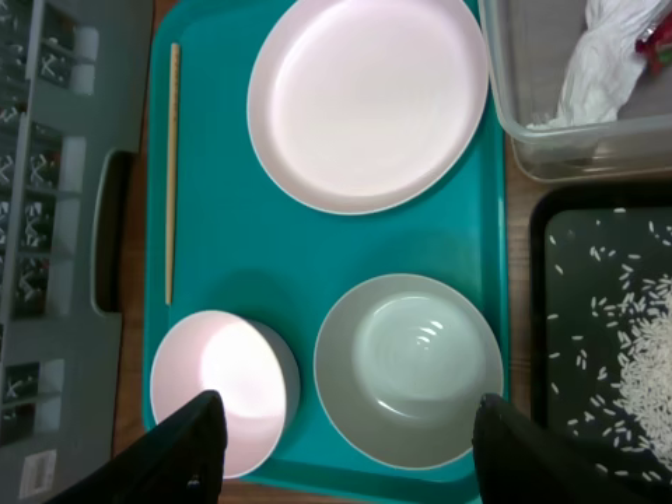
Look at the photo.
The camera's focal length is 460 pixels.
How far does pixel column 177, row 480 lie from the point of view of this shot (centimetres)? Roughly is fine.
About 7 cm

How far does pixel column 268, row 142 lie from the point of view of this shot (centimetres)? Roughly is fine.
About 37 cm

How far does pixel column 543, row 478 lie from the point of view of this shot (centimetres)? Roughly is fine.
About 6 cm

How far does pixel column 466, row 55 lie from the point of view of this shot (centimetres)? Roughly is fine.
About 32 cm

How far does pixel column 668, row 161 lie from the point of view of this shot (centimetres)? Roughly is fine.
About 27 cm

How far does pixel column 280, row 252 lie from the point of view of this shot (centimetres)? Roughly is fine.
About 37 cm

